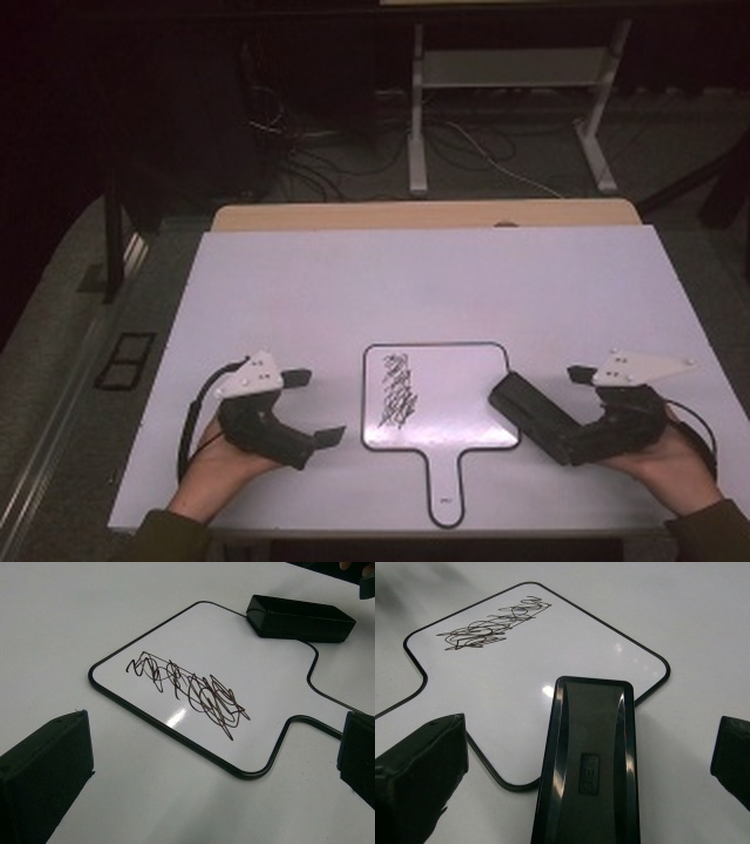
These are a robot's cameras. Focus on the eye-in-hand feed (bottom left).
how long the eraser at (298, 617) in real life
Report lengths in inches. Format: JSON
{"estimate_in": 5.0}

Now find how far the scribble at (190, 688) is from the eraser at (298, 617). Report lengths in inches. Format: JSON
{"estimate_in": 6.2}

